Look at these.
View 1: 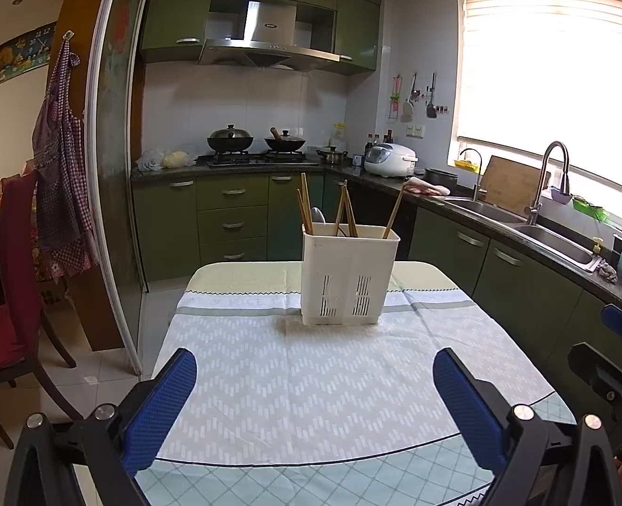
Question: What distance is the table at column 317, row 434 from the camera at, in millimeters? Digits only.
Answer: 276

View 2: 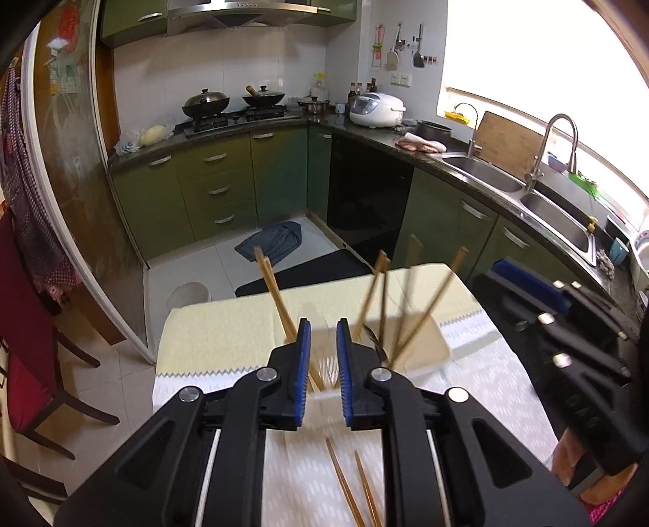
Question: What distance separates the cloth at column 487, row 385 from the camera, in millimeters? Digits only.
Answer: 304

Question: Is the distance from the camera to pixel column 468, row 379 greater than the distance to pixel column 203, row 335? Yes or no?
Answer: no

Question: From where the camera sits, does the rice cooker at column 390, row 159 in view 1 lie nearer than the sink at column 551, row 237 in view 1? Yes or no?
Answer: no

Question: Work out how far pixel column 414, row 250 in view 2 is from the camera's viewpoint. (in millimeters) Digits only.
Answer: 1094

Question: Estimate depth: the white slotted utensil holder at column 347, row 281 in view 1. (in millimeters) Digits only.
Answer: 433

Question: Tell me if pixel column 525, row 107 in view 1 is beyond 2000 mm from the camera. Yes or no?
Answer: no

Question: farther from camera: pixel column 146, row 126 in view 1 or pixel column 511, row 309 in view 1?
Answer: pixel column 146, row 126 in view 1

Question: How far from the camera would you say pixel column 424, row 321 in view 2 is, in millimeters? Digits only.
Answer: 223

